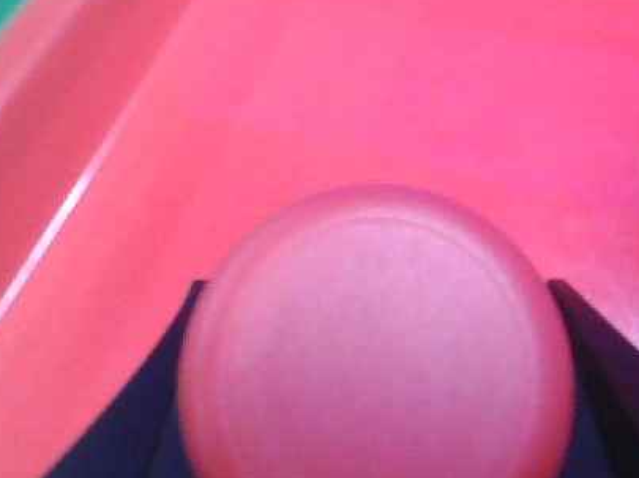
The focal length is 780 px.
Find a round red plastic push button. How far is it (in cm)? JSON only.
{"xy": [377, 373], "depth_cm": 7.8}
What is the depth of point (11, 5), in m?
0.254
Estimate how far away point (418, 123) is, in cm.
21.3
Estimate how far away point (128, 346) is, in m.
0.181
